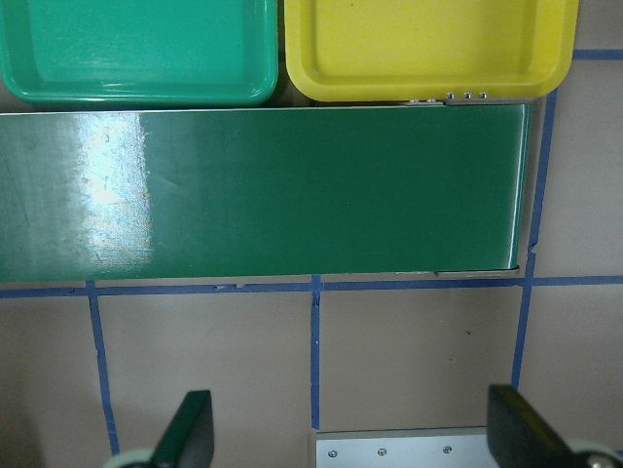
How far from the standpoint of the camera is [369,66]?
0.44m

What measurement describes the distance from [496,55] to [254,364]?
41.6 centimetres

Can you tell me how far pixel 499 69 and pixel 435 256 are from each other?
0.20 m

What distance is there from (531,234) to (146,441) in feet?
1.67

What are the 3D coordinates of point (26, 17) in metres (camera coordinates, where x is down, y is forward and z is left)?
(-0.200, 0.414, 0.265)

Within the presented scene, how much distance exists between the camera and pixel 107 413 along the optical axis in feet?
1.76

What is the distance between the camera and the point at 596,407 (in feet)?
1.82

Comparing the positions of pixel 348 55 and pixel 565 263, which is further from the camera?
pixel 565 263

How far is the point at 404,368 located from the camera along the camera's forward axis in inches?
20.88

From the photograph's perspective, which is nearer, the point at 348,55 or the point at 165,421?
the point at 348,55

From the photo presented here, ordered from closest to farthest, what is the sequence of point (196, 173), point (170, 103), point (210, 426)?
point (210, 426)
point (196, 173)
point (170, 103)

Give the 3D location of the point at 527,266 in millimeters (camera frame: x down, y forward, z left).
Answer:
(36, 500, -236)

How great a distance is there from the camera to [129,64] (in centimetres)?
43.2

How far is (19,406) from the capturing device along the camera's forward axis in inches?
20.89

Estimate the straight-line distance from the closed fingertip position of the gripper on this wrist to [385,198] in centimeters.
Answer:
26.8

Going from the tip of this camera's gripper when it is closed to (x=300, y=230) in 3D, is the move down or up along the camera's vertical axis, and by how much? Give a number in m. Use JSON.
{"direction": "up", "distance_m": 0.061}

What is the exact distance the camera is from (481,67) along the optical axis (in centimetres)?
44.3

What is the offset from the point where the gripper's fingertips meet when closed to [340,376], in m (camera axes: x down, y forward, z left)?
(0.109, 0.370, -0.020)

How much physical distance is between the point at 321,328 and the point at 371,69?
0.917 ft

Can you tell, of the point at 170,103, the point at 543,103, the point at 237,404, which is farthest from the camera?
the point at 237,404

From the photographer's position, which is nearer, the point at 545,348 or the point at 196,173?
the point at 196,173

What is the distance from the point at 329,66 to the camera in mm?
437

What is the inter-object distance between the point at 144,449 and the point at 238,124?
413 mm

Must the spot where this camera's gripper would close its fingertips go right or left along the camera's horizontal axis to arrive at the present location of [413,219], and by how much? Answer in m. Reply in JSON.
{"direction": "right", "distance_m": 0.079}

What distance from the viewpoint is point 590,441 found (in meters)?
0.57

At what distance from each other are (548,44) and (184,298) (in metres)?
0.45

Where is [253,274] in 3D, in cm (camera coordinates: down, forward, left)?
(3.7, 42.0, 5.6)
